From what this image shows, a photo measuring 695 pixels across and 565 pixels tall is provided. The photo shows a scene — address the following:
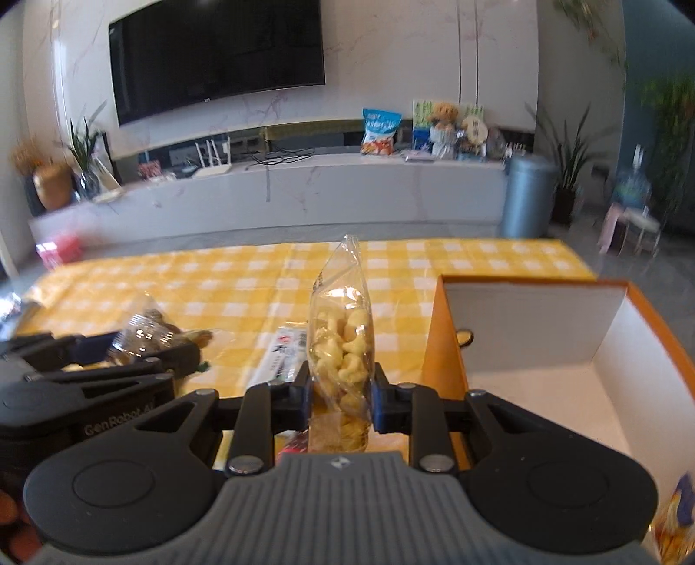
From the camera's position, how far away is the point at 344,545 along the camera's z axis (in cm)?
3.7

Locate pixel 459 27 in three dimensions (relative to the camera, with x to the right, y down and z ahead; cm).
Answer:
(60.4, -136.8, 117.5)

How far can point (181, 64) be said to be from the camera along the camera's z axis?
3.967 ft

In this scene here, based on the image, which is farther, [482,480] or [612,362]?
[612,362]

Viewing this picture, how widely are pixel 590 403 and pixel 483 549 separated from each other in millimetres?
330

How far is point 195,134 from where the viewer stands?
5.033 feet

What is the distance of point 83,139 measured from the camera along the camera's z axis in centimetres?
138.0

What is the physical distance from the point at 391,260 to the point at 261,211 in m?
1.199

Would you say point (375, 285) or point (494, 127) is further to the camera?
point (494, 127)

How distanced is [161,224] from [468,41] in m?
1.915

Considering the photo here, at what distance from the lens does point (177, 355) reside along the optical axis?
0.147 meters

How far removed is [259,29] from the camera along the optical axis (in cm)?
113.4

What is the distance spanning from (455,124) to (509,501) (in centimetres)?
175.1

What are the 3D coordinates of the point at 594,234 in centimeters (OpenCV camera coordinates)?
(150.1, -35.3, 148.3)

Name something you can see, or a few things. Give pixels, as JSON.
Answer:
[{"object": "open orange box", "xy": [443, 339]}]

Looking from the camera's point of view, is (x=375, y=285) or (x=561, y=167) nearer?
(x=375, y=285)

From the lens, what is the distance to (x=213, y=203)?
4.946 ft

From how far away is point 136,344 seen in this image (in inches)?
6.23
